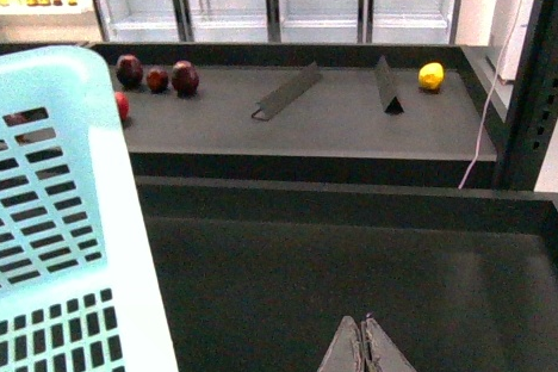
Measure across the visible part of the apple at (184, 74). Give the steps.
True size ≈ 9.0 cm
Opposite edges: (184, 61), (184, 95)
Apparent size = 95 - 61 = 34 px
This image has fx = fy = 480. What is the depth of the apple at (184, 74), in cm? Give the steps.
Depth = focal length × true size / apparent size = 480 × 9.0 / 34 = 127.1 cm
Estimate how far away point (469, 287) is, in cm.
69.3
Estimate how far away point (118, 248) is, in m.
0.197
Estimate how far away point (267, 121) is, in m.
1.142
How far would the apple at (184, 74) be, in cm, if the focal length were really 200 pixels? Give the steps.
Depth = focal length × true size / apparent size = 200 × 9.0 / 34 = 52.9 cm
